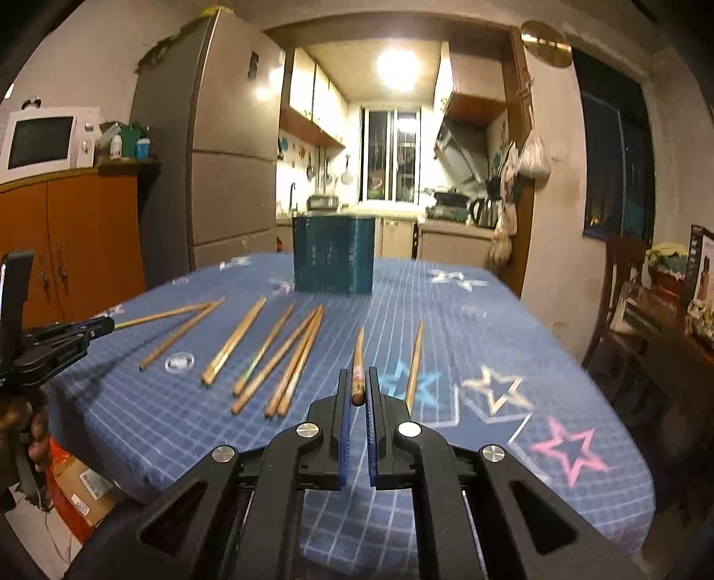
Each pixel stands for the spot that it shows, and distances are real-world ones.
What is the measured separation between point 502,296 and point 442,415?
1.267 ft

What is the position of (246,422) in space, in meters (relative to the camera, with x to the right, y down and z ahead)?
(-0.084, 0.091, 0.186)

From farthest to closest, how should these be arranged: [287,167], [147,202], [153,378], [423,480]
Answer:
[287,167] → [147,202] → [153,378] → [423,480]

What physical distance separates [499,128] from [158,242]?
2145 mm

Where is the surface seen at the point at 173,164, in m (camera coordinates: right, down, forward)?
(-0.675, -0.518, 0.757)

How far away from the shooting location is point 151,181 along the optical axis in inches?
32.08

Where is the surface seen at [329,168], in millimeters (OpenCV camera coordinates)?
(-343, -1748, 3252)

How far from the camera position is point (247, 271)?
638 mm

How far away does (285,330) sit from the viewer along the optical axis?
0.342 m

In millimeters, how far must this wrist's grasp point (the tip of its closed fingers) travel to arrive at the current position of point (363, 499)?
77

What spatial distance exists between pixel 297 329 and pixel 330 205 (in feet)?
9.880

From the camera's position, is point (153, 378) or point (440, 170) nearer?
point (153, 378)

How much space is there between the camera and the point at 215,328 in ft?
1.116

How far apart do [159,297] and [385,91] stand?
3.305 m

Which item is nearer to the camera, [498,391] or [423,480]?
[423,480]

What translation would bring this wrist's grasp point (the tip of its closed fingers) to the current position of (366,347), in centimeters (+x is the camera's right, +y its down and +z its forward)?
(1.1, 1.3, 17.8)

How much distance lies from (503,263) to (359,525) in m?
1.496

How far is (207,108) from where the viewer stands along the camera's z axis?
69.7 cm

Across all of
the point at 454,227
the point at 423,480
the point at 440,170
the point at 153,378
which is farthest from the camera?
the point at 440,170

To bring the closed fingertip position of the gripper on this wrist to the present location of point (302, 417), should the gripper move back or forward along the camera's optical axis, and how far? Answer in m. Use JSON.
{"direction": "forward", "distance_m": 0.069}

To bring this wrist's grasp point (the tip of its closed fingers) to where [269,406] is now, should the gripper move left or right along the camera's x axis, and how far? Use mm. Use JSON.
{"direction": "left", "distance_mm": 69}

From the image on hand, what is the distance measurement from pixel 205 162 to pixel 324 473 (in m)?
1.059

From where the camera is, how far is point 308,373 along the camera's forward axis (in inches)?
10.14

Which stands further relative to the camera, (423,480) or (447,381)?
(447,381)

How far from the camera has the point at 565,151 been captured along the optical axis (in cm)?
96.1

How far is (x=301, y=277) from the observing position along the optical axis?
1.583 ft

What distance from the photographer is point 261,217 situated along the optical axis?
3.916 ft
